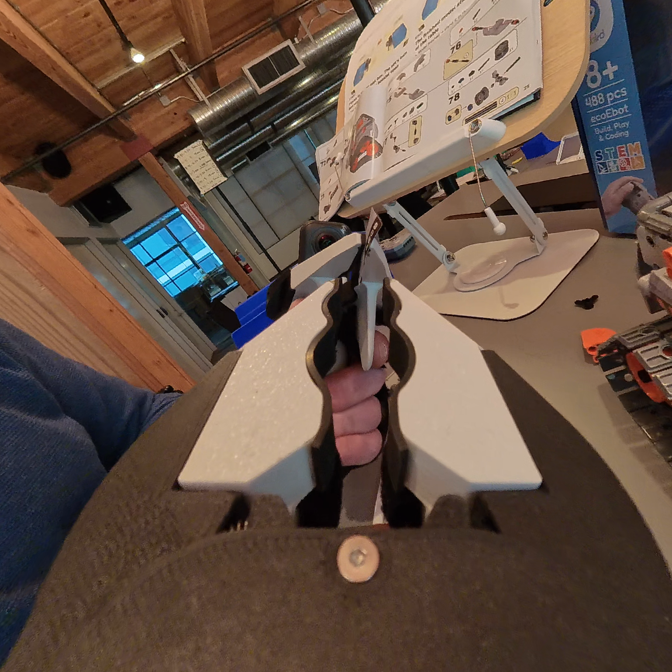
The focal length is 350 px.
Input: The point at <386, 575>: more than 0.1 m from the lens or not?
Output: Nope
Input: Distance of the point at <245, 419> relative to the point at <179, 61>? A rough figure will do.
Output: About 5.20 m
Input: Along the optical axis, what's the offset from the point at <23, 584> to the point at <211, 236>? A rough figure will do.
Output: About 4.85 m
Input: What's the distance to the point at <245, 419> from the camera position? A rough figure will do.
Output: About 0.08 m
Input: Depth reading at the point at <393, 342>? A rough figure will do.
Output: About 0.10 m
